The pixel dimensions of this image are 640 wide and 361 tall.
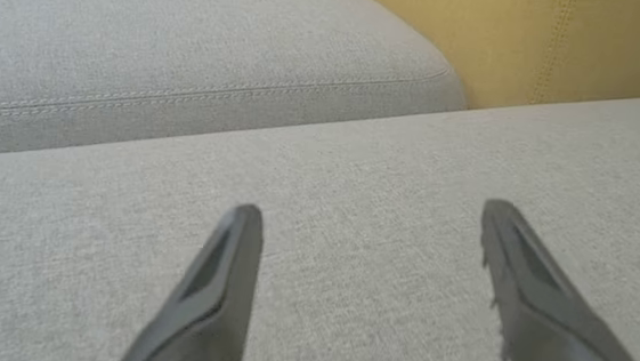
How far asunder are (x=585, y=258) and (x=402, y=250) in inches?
3.34

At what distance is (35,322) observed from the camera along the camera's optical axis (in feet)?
0.645

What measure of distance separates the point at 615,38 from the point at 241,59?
1.261 feet

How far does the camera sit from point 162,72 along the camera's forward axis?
1.569ft

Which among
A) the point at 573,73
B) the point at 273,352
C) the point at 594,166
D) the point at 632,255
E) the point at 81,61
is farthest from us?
the point at 573,73

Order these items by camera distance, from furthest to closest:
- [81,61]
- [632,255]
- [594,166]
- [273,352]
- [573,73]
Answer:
[573,73], [81,61], [594,166], [632,255], [273,352]

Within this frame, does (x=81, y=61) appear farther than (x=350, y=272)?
Yes

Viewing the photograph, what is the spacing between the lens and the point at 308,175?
0.968 feet

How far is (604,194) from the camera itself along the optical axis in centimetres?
29.6

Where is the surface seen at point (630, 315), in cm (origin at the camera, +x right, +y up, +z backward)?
(12.5, -5.5, -21.5)

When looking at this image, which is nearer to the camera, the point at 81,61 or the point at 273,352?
the point at 273,352

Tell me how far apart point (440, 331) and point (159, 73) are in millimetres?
358

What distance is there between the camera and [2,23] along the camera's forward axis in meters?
0.492

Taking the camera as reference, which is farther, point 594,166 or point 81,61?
point 81,61

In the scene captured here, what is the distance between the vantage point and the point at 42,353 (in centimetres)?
18.6

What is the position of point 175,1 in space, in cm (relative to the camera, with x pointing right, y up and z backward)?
(-14.3, 17.8, -56.4)

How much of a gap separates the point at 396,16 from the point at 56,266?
22.91 inches

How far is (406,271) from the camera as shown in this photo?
22.9cm

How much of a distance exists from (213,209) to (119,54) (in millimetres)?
278

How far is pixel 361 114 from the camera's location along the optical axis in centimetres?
53.1

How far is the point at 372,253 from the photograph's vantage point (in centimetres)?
23.9

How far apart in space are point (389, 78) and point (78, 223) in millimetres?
367

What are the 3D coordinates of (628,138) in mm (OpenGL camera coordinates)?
(219, 30, -377)
